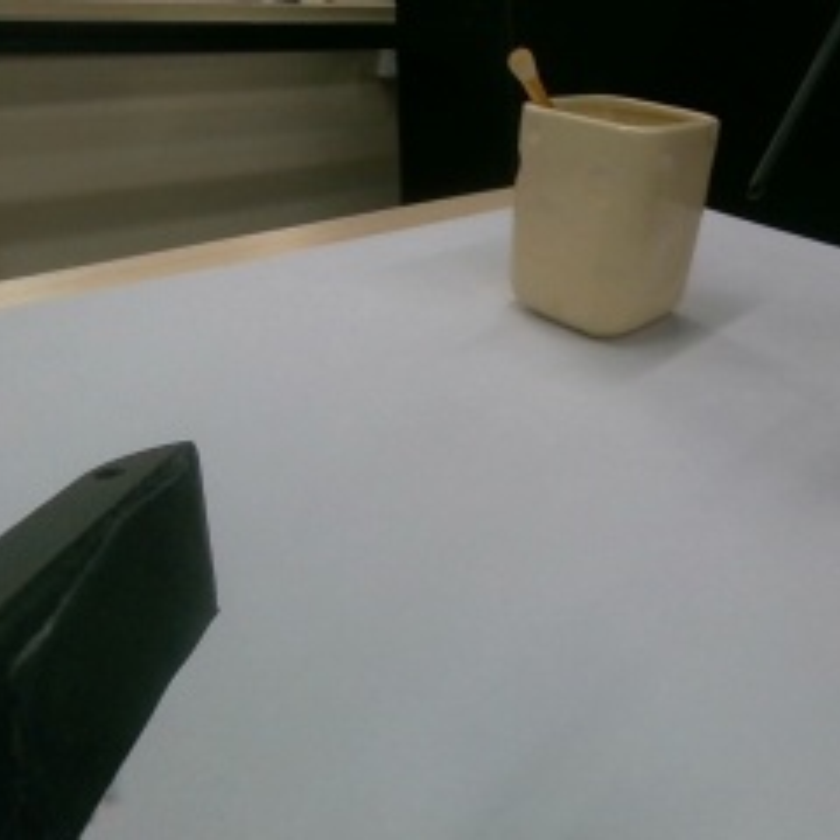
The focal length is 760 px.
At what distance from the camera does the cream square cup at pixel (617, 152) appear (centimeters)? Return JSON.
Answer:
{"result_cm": 35}
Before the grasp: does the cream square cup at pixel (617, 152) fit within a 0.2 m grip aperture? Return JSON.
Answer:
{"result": true}
